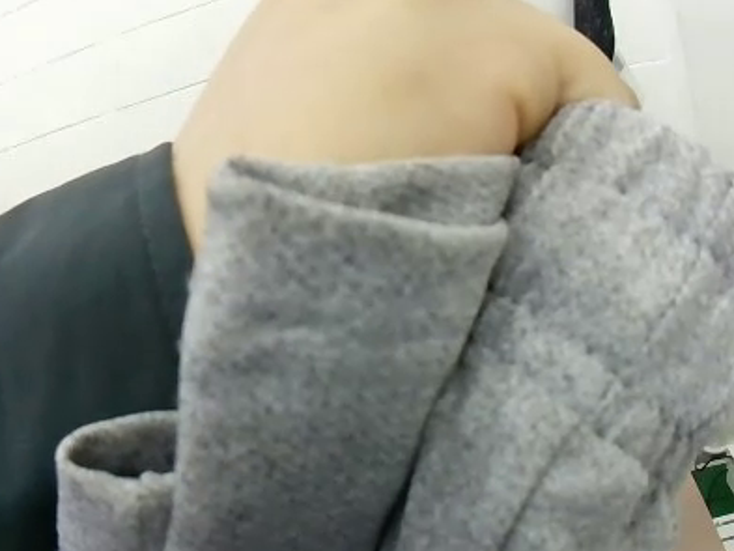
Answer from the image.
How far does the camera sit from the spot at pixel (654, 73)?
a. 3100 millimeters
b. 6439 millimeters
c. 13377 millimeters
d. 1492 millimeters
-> d. 1492 millimeters
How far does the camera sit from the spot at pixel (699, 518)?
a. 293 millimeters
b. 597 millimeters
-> b. 597 millimeters
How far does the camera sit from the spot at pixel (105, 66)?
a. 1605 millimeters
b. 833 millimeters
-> a. 1605 millimeters
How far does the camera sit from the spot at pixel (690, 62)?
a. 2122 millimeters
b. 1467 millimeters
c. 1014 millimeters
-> b. 1467 millimeters
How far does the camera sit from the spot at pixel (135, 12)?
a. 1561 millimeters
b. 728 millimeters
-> a. 1561 millimeters
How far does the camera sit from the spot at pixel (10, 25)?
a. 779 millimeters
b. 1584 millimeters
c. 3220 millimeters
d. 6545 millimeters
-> b. 1584 millimeters
